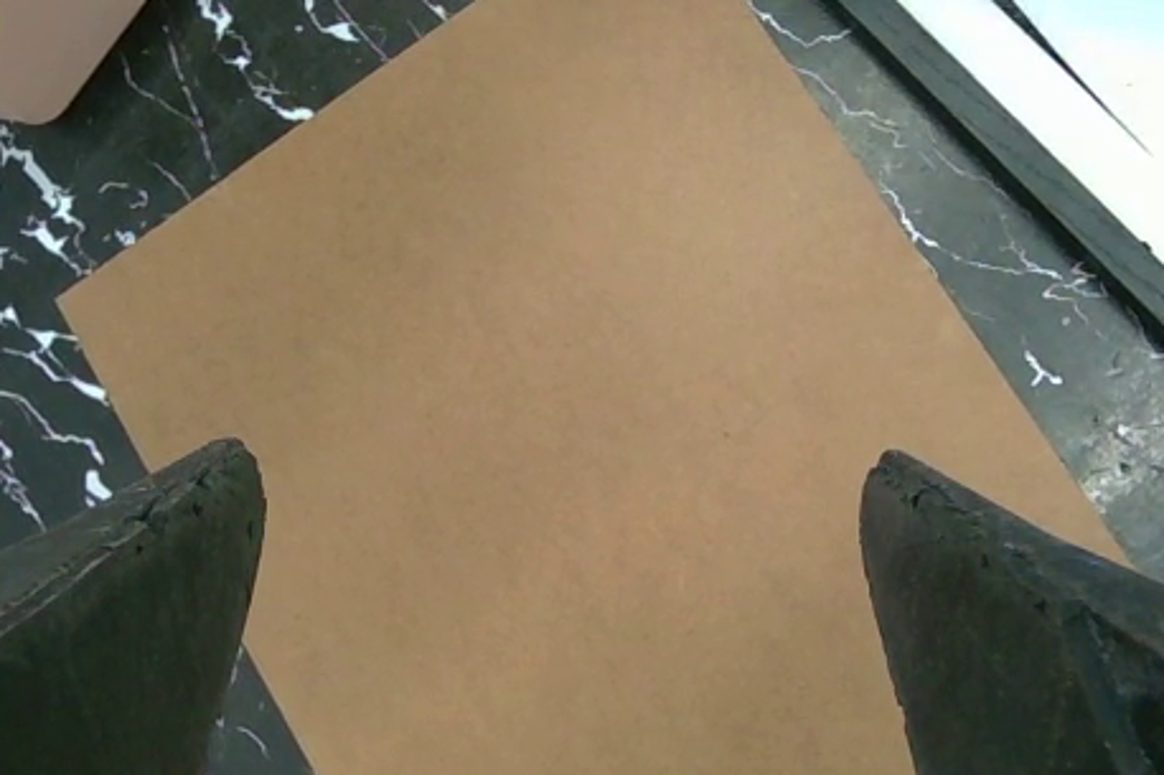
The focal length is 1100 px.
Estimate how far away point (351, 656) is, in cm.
43.1
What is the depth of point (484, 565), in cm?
42.4
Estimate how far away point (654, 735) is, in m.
0.409
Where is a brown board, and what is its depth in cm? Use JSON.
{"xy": [552, 313], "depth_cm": 42.4}
